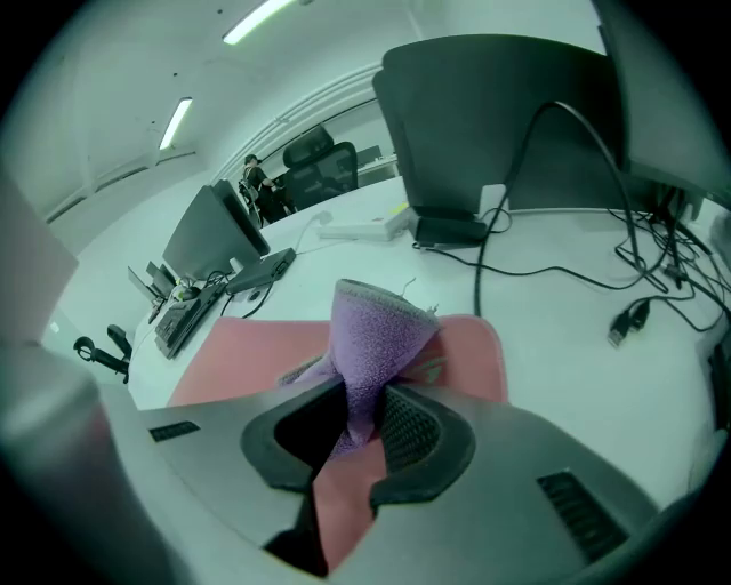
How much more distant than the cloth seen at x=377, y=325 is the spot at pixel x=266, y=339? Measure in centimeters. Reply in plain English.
The extra depth of the spot at pixel x=266, y=339 over the cloth seen at x=377, y=325 is 11.0 cm.
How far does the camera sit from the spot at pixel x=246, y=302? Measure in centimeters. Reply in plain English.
The spot at pixel x=246, y=302 has a depth from the camera of 31.7 cm.
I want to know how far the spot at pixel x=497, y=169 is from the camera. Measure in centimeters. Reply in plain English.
The range from the camera to the spot at pixel x=497, y=169 is 16.5 cm.
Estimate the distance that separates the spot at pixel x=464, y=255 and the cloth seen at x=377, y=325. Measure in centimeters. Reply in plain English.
From the spot at pixel x=464, y=255 to the cloth seen at x=377, y=325 it is 16.2 cm.
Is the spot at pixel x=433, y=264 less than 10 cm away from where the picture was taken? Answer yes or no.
no
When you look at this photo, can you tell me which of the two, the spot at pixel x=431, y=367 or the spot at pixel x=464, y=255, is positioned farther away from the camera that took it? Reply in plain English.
In this photo, of the spot at pixel x=431, y=367 and the spot at pixel x=464, y=255, the more distant one is the spot at pixel x=464, y=255.
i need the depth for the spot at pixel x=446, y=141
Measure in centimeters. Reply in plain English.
Seen from the camera, the spot at pixel x=446, y=141 lies at a depth of 16.2 cm.
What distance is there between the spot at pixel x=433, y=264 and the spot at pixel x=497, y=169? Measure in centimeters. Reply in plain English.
The straight-line distance between the spot at pixel x=433, y=264 and the spot at pixel x=497, y=169 is 15.9 cm.
